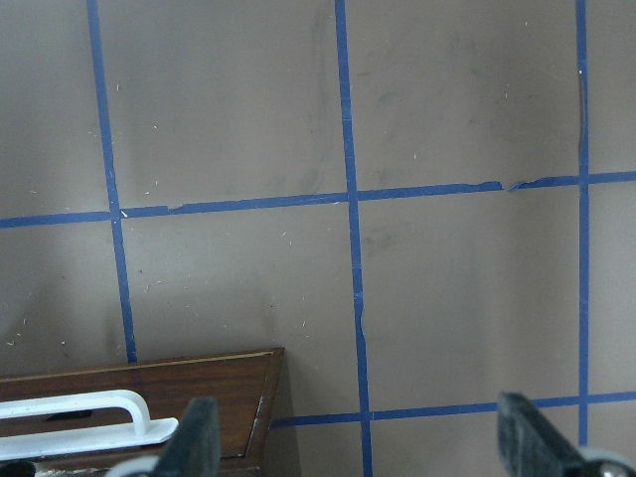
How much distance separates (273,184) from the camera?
18.52 inches

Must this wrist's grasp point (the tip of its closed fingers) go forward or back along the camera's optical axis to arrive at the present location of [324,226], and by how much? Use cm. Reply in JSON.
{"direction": "forward", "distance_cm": 31.6}

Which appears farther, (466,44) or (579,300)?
(579,300)

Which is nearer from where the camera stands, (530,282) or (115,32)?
(115,32)

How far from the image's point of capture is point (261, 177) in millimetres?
470

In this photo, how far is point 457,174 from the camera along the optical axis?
471 millimetres

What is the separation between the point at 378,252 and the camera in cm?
48.0

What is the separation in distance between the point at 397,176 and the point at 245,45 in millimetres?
198

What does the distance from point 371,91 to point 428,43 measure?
73 millimetres

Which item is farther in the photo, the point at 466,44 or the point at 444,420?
the point at 444,420

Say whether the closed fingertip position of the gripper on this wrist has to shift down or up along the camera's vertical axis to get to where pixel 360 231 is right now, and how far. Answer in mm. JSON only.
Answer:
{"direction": "up", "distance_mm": 67}

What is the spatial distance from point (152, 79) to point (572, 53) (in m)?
0.418

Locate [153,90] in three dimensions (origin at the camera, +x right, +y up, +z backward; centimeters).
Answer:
(-16.5, 14.8, -45.8)

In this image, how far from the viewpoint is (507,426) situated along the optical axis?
137 millimetres

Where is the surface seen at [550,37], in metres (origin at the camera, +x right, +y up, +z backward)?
(0.228, 0.201, -0.455)

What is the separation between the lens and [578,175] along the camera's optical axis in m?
0.472

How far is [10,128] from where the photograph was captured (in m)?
0.461

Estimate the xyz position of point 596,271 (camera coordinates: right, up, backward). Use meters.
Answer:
(0.292, -0.033, -0.484)

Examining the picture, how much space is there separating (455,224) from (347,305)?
0.462 feet

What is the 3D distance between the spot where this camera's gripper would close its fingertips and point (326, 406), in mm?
361

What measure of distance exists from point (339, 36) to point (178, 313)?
1.070ft

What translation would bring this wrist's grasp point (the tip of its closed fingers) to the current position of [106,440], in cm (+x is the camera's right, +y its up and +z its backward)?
(-17.6, -9.7, -19.4)

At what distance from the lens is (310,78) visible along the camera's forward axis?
45.8 cm

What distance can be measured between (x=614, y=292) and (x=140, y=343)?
1.657ft

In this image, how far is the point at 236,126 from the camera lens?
0.463m
